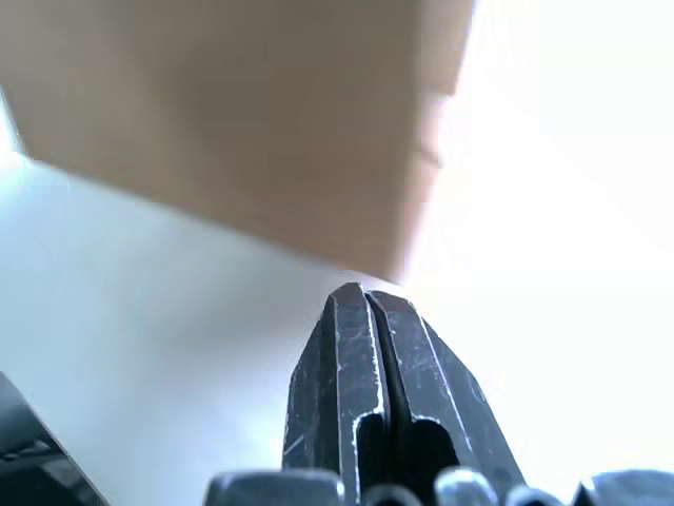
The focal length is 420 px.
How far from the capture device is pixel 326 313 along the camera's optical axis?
7.6 centimetres

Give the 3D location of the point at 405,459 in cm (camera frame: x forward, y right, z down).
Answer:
(6.0, 1.1, 3.0)

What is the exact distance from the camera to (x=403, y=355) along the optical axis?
0.066 m

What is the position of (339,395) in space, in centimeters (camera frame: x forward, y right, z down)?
(5.9, 0.1, 2.0)

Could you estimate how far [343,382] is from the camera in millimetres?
61

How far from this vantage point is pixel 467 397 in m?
0.062

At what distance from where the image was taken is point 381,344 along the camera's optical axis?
70 millimetres

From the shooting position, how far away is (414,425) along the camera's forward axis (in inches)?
2.27

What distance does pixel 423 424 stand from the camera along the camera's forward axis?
58mm

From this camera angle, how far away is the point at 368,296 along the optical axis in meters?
0.082

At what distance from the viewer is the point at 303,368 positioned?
6.9cm

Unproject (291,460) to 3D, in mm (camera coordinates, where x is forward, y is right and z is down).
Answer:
(57, -6, 29)
